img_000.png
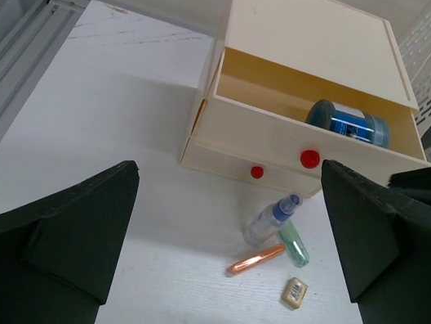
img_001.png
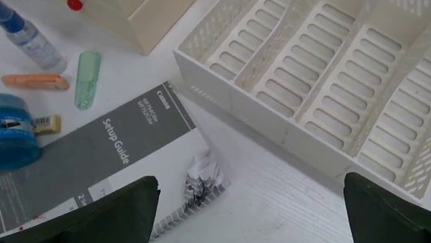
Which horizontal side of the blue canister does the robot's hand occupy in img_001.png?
right
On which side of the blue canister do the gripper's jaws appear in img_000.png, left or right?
left
